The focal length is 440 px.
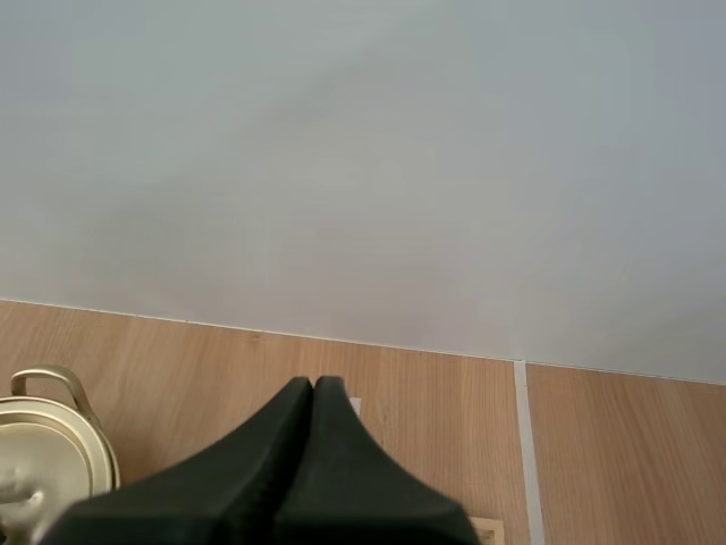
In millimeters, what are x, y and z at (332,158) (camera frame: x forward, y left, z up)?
(261, 20, 70)

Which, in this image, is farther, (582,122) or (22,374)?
(22,374)

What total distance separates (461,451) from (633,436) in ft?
0.549

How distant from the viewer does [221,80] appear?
0.738 ft

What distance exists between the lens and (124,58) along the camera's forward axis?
0.221 m

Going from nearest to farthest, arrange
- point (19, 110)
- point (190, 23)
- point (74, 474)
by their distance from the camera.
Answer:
point (190, 23)
point (19, 110)
point (74, 474)

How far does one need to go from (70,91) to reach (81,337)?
0.301m

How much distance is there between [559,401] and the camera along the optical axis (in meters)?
0.432

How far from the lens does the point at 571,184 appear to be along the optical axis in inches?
10.14

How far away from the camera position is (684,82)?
20.1cm

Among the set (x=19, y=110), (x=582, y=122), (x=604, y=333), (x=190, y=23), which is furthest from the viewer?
(x=604, y=333)

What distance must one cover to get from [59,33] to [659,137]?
1.005 feet

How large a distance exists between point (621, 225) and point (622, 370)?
9.17 inches

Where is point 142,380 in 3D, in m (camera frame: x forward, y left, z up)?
(0.430, 0.220, -0.102)

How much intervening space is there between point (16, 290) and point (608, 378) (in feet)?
2.035

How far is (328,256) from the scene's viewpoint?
1.125ft

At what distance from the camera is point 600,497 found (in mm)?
382

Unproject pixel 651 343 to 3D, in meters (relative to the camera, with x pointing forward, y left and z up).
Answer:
(0.397, -0.261, -0.061)

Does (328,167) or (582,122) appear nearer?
(582,122)

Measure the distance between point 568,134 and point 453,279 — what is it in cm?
14.8

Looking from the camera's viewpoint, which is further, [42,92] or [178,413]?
[178,413]

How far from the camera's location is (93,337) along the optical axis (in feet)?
1.489

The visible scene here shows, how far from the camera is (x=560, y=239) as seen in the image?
0.977ft
